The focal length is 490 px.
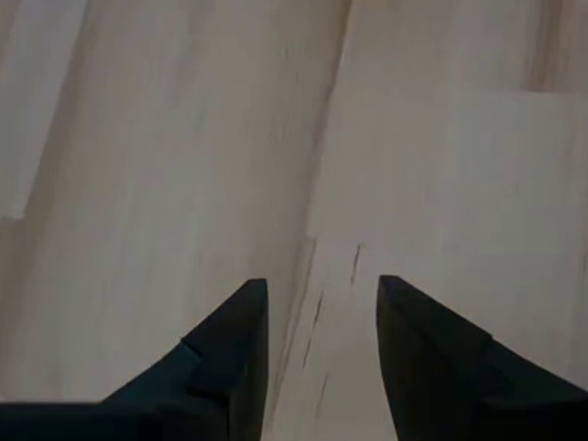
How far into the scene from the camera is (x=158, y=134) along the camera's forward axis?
218 millimetres

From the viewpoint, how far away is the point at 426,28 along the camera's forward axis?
19.7cm

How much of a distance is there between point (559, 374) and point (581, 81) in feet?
0.330

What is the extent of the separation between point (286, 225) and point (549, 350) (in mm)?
98

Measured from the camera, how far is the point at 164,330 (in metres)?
0.197

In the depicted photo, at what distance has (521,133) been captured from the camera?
0.180 metres

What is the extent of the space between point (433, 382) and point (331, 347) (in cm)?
10.8

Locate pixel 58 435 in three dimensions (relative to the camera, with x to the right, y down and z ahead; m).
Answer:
(-0.017, 0.016, 0.035)

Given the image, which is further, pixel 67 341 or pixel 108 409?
pixel 67 341

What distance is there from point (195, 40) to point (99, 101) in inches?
2.15

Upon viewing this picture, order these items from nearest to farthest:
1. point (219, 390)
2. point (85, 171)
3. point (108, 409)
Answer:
1. point (108, 409)
2. point (219, 390)
3. point (85, 171)

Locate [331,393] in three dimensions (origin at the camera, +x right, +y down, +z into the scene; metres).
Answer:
(0.013, 0.061, 0.176)

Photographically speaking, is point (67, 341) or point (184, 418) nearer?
point (184, 418)

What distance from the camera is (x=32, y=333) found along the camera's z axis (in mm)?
212

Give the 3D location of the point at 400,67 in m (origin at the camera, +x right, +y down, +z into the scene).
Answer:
(0.041, -0.060, 0.196)

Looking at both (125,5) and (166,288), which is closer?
(166,288)

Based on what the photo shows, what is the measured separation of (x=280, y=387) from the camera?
0.595 ft

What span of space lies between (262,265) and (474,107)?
0.099 metres

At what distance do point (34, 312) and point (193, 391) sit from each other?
187 mm

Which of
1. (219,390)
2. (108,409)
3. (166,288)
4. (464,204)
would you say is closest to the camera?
(108,409)

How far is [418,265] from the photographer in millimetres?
179

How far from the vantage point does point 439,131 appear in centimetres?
18.7

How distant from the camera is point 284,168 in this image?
0.654 ft
